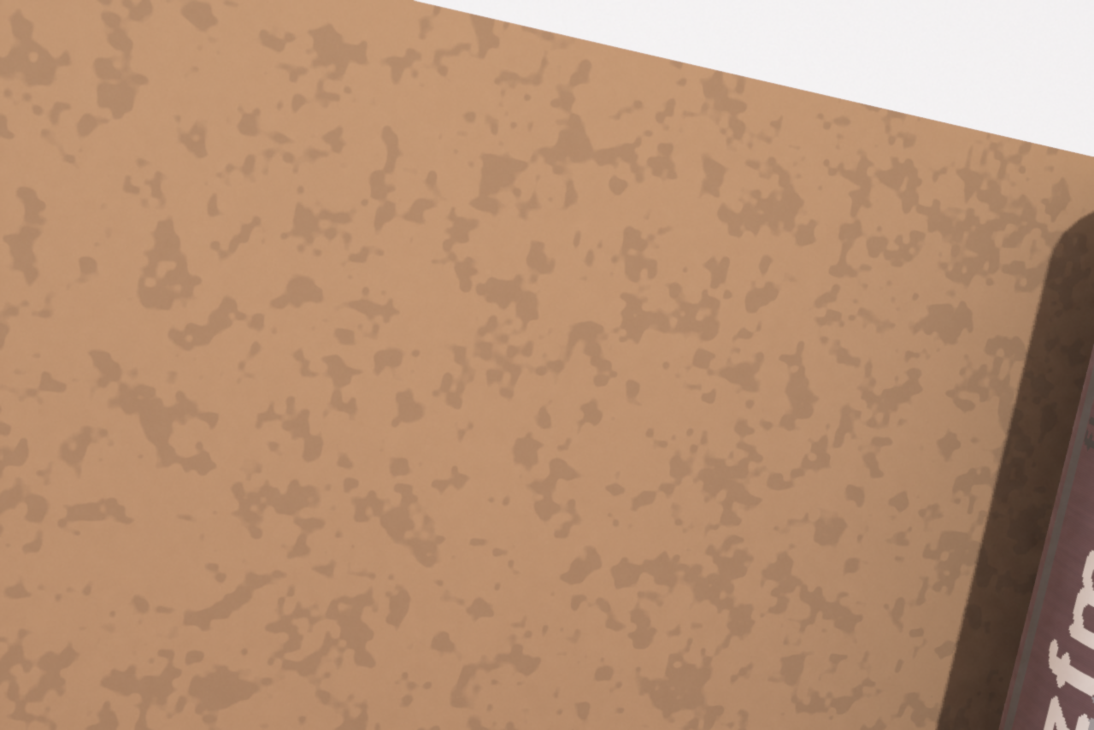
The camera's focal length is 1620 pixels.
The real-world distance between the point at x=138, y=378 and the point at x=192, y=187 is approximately 0.023 metres.
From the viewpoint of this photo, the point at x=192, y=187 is 0.184 metres away.
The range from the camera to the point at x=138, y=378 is 0.186 metres.
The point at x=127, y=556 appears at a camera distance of 0.190 metres.
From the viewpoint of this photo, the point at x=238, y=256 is 0.187 metres away.
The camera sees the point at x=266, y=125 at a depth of 0.185 metres.
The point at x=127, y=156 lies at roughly 0.181 metres from the camera.
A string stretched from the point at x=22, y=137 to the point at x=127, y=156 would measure 0.011 metres.
